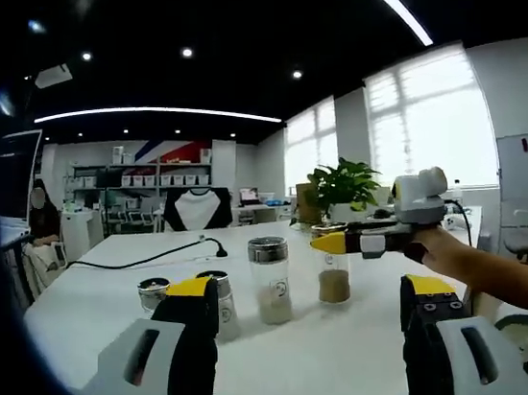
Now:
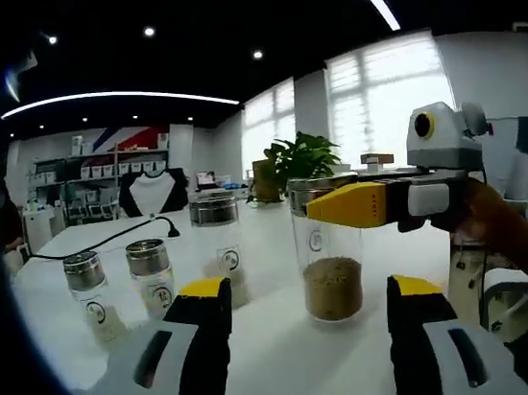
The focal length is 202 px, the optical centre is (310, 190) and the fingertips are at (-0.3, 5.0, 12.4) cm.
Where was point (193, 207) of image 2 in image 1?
[251, 248]
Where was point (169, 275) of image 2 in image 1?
[230, 300]
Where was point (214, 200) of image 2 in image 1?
[269, 244]
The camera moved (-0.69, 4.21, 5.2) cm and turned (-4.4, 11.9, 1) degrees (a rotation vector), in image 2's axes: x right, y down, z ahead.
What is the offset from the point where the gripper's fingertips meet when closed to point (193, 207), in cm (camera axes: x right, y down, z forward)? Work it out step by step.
Same point in image 1: (251, 248)
Lens distortion: too large to triangulate
Estimated depth ≈ 17.9 cm
Right of the camera ≈ -11.8 cm
Down from the camera ≈ 1.7 cm
Offset = (right, down, depth) - fingertips = (-11.8, 1.7, 17.9) - (-0.3, 5.0, 12.4) = (-11.5, -3.3, 5.5) cm
Between the fingers? no
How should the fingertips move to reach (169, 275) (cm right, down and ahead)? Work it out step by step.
Same point in image 1: (230, 300)
Lens distortion: too large to triangulate
Estimated depth ≈ 14.0 cm
Right of the camera ≈ -13.0 cm
Down from the camera ≈ 7.8 cm
Offset = (right, down, depth) - fingertips = (-13.0, 7.8, 14.0) - (-0.3, 5.0, 12.4) = (-12.7, 2.8, 1.6) cm
Between the fingers? no
